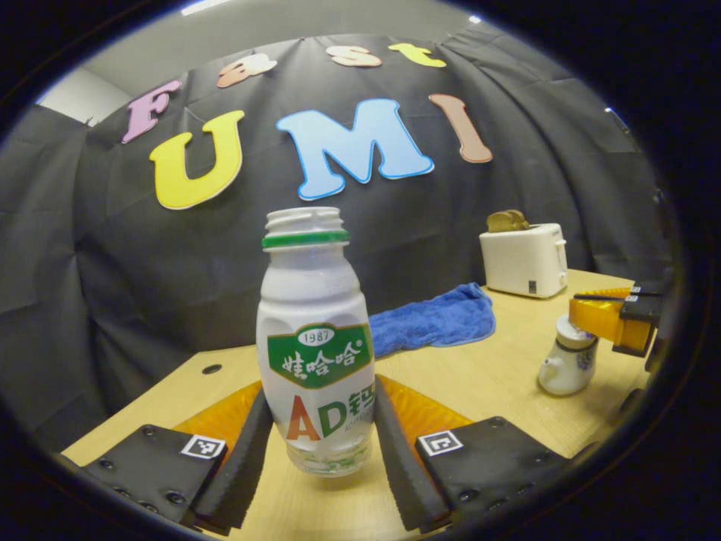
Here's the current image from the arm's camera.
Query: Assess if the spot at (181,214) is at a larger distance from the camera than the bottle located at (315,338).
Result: Yes
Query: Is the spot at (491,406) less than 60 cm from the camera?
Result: Yes
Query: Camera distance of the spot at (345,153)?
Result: 0.588 m
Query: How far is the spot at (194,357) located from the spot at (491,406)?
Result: 0.773 m
